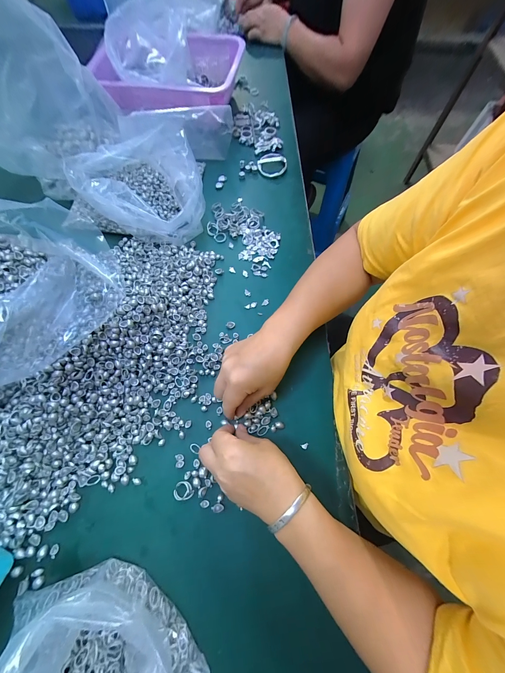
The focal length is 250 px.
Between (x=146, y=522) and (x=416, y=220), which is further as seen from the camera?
(x=146, y=522)

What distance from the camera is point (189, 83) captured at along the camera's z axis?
1.642 ft

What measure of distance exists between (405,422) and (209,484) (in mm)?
228

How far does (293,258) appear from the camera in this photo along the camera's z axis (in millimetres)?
433

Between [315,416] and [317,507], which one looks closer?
[317,507]

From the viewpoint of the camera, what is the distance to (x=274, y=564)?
10.23 inches

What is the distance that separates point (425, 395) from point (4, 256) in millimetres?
517

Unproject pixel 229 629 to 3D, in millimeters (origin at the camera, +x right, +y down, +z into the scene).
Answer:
(-24, 311, 237)

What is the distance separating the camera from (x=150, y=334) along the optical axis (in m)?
0.354

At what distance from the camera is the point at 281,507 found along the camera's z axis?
8.38 inches

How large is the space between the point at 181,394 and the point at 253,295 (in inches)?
7.45

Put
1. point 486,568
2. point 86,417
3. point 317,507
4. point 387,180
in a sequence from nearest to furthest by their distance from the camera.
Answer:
point 486,568
point 317,507
point 86,417
point 387,180

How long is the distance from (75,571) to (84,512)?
0.180 ft

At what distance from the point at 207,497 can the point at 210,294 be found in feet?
0.940

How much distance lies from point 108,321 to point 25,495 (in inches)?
8.68

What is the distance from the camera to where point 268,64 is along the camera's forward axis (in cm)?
60.4

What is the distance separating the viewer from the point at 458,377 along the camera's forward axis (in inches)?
6.49

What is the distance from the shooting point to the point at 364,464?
20.5 cm

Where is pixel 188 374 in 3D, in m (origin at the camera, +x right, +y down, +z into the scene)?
(-0.091, 0.056, 0.343)

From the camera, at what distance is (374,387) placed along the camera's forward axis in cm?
23.7

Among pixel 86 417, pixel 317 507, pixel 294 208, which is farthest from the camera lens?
pixel 294 208

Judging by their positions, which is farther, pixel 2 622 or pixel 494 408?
pixel 2 622

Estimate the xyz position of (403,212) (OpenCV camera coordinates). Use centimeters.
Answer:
(15.3, -12.3, 25.7)
